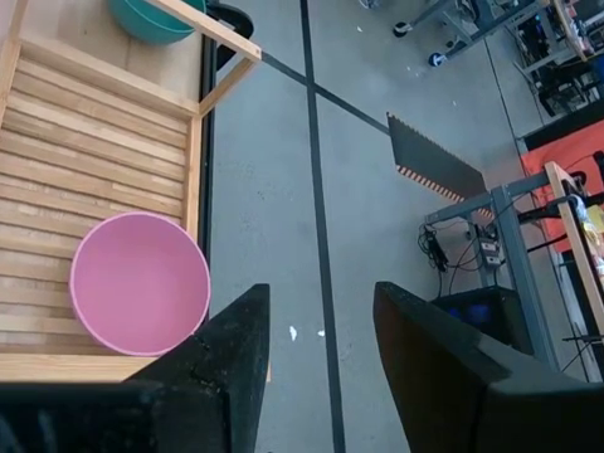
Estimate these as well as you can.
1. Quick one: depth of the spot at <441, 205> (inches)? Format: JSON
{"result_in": 122.2}
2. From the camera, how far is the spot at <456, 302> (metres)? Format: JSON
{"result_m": 2.307}
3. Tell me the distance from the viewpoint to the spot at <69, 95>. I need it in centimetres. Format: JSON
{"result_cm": 49.4}
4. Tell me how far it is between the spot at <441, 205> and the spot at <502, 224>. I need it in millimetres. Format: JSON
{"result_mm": 652}
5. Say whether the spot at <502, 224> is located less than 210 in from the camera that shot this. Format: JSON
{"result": true}
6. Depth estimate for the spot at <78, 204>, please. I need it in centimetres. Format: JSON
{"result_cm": 45.5}
